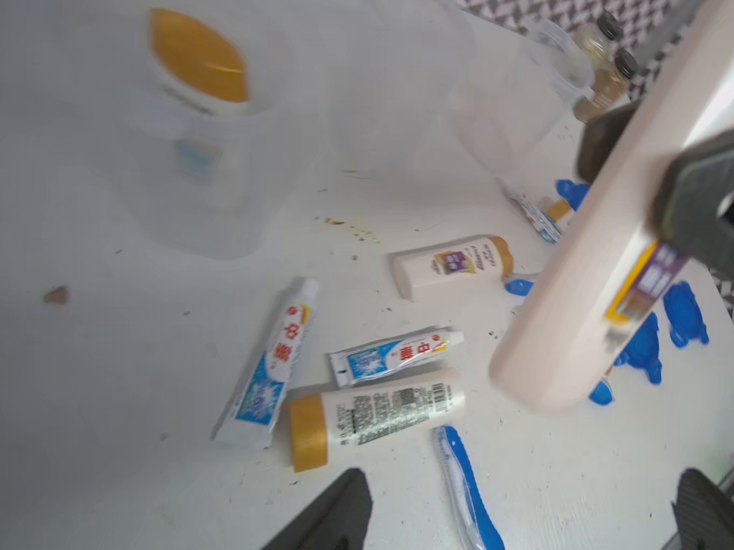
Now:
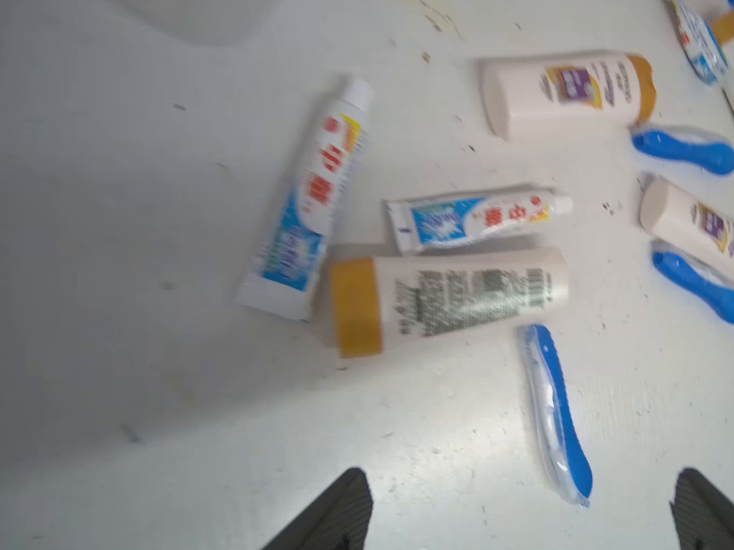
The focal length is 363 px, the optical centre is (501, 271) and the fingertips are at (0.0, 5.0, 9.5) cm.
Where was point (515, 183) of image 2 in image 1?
[421, 328]
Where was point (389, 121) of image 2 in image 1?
[330, 301]
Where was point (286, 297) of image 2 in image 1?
[254, 431]
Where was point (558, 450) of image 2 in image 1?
[472, 526]
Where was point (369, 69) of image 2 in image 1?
[316, 271]
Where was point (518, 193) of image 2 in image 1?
[423, 334]
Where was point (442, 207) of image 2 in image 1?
[369, 352]
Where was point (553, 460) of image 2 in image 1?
[470, 539]
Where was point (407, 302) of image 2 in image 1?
[345, 420]
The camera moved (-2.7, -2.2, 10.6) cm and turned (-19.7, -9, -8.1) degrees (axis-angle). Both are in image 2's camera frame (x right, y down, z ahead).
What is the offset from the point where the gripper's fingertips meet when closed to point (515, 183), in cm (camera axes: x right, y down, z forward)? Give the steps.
Match in image 1: (421, 328)
Lens distortion: small
Corrected for the turn = (421, 328) rotated by (19.7, 9, 8.1) degrees = (481, 194)
Disparity in x = 481 - 515 = -34 px
Pixels from centre = 481 - 501 = -20 px
Depth = (focal length × move right - pixels from centre × move ahead) / disparity = (363 × (-2.7) - (-20) × 10.6) / (-34) = (-980.1 - (-212)) / (-34) = -768.1 / (-34) = 22.6 cm
Right of the camera ≈ 0.9 cm
Down from the camera ≈ -5.1 cm
From the fingertips = (right, down, depth) - fingertips = (0.9, -5.1, 22.6) - (0.0, 5.0, 9.5) = (0.9, -10.1, 13.1) cm
Is that point where the fingertips would close? no
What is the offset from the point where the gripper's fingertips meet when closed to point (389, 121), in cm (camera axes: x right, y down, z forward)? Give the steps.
Match in image 1: (330, 301)
Lens distortion: small, but non-square pixels can throw off triangulation
Estimated depth ≈ 19.2 cm
Right of the camera ≈ -6.0 cm
Down from the camera ≈ -7.5 cm
From the fingertips = (right, down, depth) - fingertips = (-6.0, -7.5, 19.2) - (0.0, 5.0, 9.5) = (-6.0, -12.5, 9.7) cm
Is that point where the fingertips would close? no
